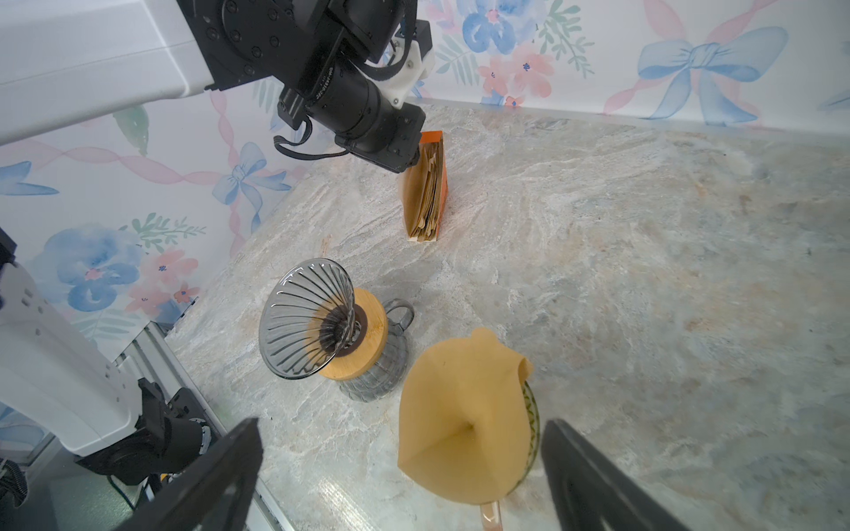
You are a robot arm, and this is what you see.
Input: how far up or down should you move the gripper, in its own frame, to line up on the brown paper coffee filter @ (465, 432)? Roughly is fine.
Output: down 14 cm
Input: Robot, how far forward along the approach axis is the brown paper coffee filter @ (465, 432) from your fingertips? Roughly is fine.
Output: 10 cm
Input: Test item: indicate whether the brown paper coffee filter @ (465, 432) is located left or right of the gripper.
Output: right
